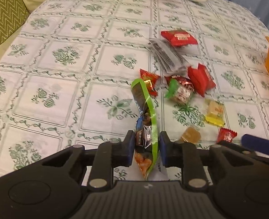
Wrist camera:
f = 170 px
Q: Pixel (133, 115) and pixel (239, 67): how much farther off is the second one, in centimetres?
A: 8.4
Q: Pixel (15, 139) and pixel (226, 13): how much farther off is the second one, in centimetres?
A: 28.0
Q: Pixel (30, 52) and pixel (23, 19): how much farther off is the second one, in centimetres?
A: 57.0
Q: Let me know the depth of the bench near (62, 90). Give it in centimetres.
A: 22.2
